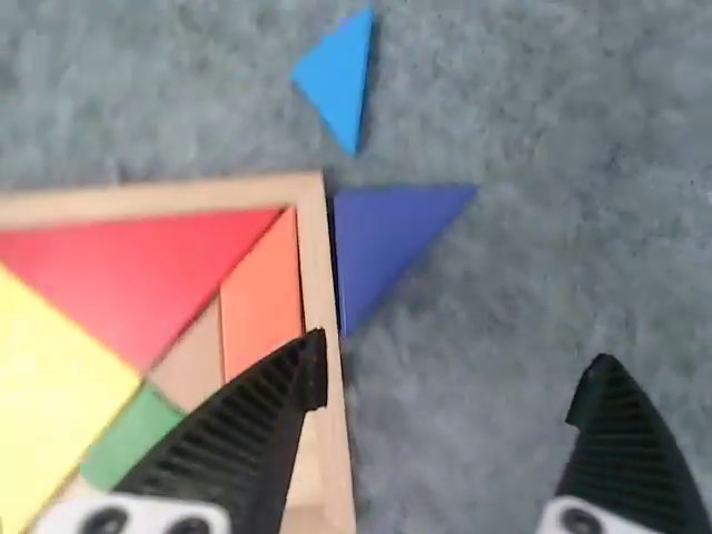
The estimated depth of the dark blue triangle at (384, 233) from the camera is 6.5 in.
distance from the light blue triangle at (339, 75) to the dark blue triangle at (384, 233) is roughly 2.1 in
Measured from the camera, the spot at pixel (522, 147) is 7.0 in away.
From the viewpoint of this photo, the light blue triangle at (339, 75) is 6.4 in away.
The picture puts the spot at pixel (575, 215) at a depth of 7.1 in.
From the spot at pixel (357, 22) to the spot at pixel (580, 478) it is 5.6 in.
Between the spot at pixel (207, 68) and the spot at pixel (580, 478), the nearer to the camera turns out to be the spot at pixel (580, 478).
